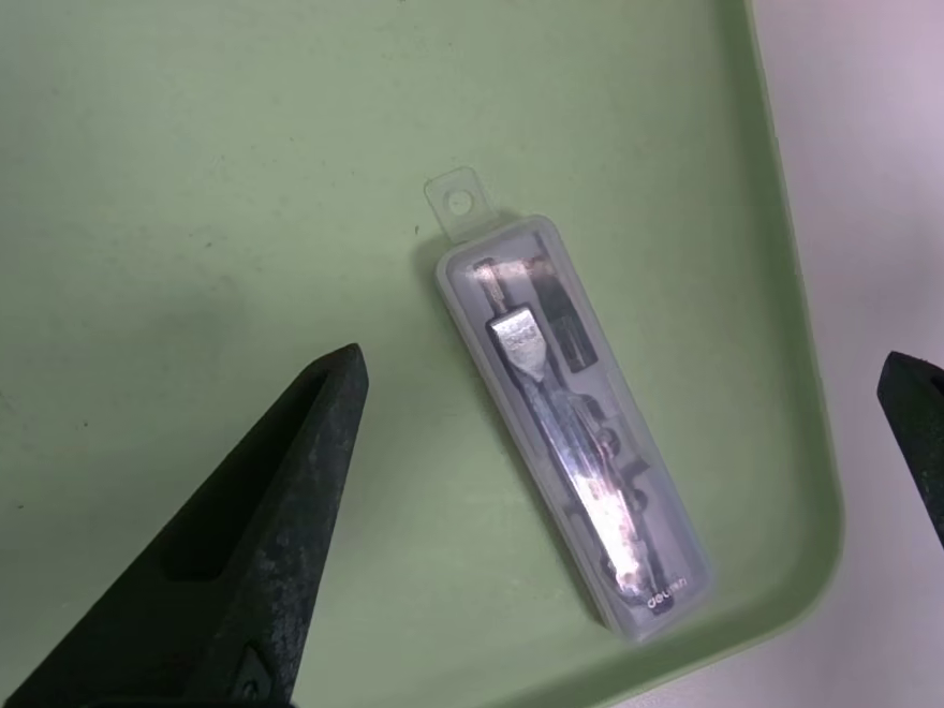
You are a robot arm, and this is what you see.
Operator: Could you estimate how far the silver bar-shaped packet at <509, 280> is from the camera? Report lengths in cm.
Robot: 18.6 cm
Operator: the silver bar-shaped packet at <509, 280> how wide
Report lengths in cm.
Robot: 3.5 cm
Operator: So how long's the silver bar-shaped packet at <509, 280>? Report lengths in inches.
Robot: 4.9 in
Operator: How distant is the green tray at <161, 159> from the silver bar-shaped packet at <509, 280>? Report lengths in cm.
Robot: 9.1 cm
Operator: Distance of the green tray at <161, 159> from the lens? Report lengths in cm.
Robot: 16.9 cm
